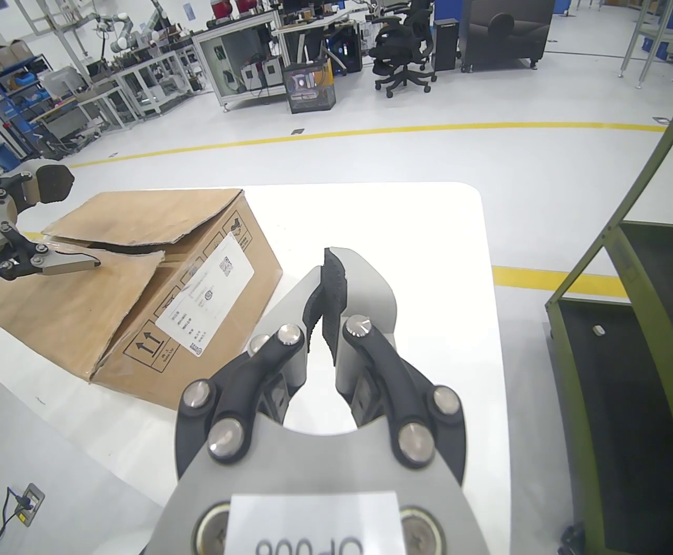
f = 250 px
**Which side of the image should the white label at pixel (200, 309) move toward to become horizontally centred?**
right

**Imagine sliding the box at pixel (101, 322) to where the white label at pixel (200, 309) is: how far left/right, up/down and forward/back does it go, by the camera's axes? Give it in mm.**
right 57, then up 3, then forward 60

